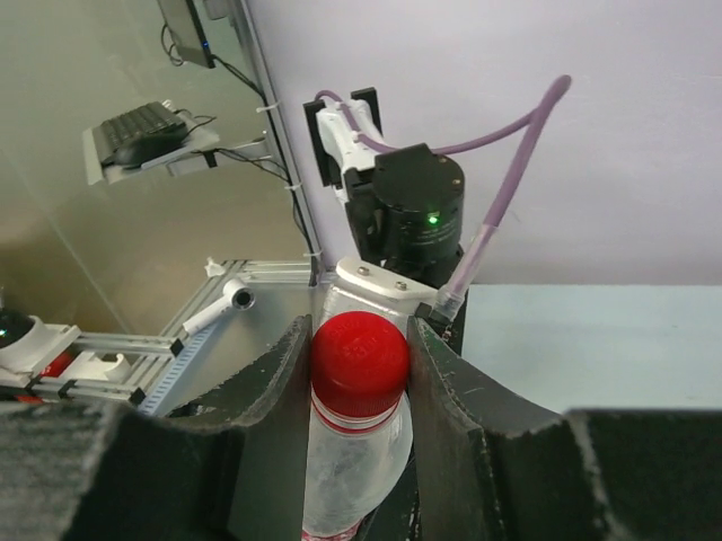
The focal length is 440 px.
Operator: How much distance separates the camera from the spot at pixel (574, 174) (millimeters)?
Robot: 750mm
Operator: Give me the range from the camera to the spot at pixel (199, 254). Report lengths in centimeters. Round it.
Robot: 126cm
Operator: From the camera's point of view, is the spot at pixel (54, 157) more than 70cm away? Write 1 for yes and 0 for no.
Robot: 1
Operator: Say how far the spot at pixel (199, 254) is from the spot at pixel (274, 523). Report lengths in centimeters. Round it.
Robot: 126cm
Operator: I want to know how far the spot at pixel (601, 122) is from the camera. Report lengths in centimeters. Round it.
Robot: 69cm
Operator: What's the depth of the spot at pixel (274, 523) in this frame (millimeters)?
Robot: 83mm
